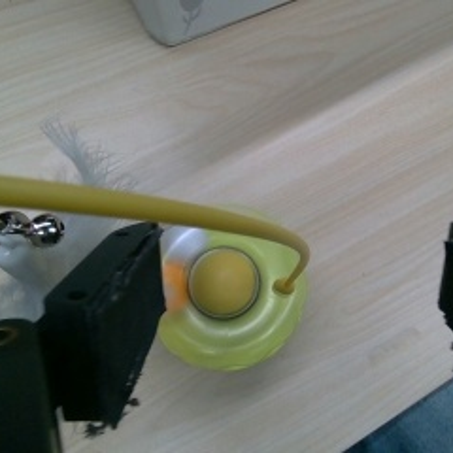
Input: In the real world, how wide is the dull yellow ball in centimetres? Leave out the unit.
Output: 3.5
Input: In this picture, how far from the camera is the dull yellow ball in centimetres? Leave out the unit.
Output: 20.5
